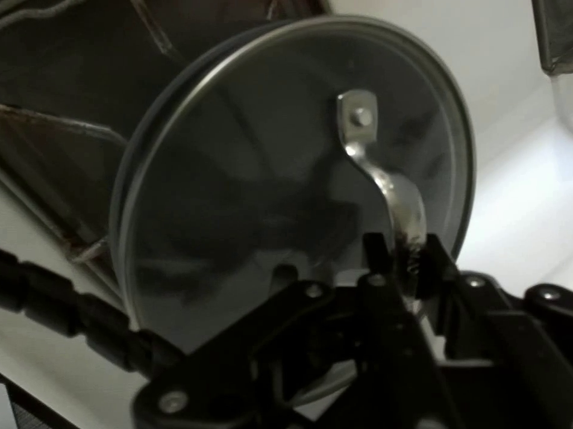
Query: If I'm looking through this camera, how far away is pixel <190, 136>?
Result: 17.1 centimetres
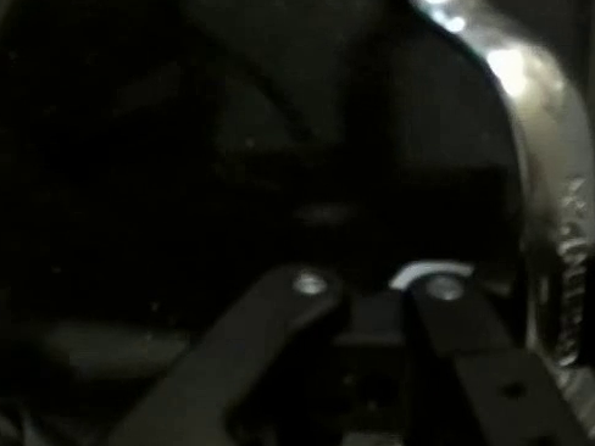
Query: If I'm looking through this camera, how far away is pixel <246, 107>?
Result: 16.9 centimetres
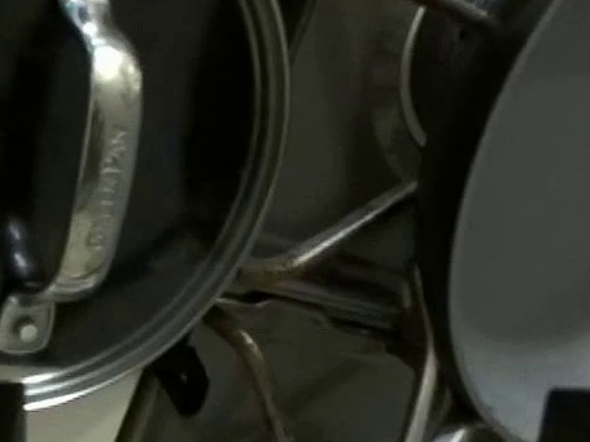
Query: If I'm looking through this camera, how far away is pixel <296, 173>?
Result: 37.2 centimetres
